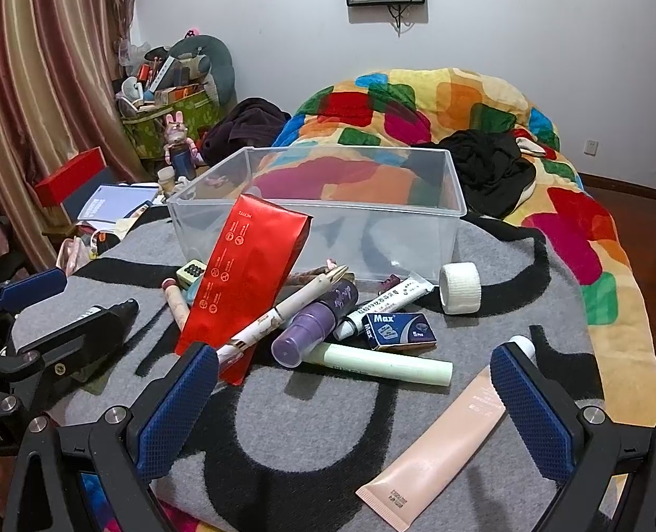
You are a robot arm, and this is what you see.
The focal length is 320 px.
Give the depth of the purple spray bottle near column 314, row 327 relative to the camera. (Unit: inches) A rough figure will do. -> Approx. 8 in.
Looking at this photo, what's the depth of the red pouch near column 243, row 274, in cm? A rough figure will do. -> Approx. 21 cm.
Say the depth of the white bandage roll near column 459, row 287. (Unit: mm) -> Approx. 216 mm.
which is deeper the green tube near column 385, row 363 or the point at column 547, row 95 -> The point at column 547, row 95.
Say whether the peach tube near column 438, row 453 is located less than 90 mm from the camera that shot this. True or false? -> False.
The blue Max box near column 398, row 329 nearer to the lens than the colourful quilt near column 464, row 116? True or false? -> True.
